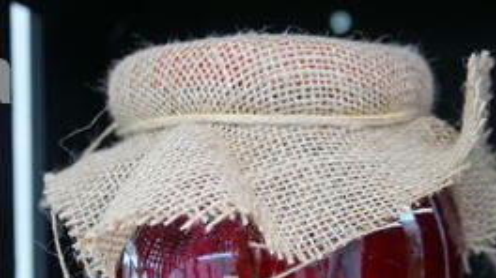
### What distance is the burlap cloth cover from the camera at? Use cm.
Approximately 54.6 cm.

